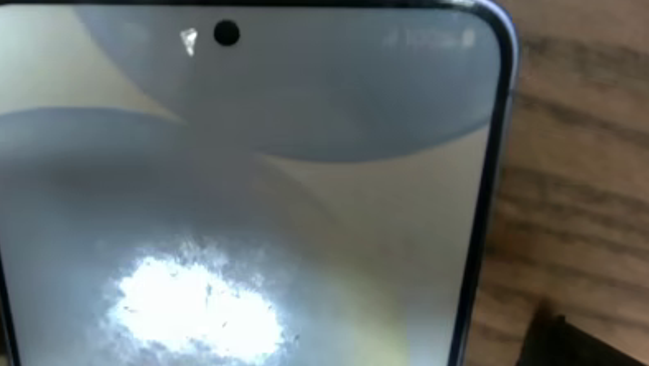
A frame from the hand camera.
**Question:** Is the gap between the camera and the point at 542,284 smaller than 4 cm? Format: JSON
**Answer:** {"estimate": false}

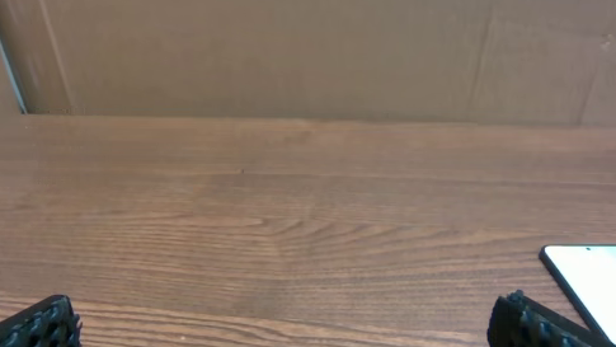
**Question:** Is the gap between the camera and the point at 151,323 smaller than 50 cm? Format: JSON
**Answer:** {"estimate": true}

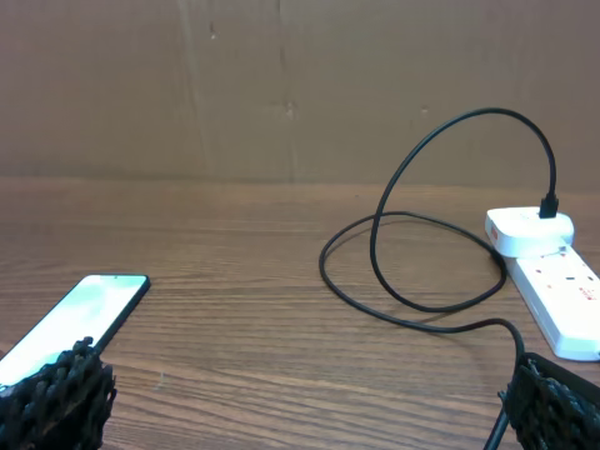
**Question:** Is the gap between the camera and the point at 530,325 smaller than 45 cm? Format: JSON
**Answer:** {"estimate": true}

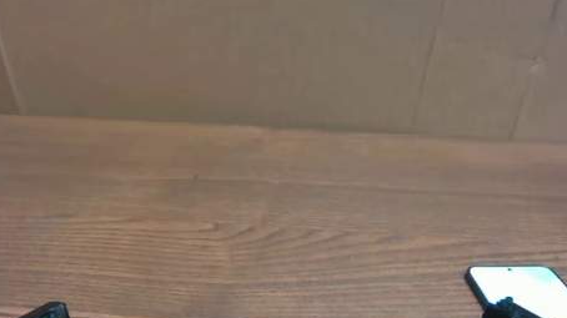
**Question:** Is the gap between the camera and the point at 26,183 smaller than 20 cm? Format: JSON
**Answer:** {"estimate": false}

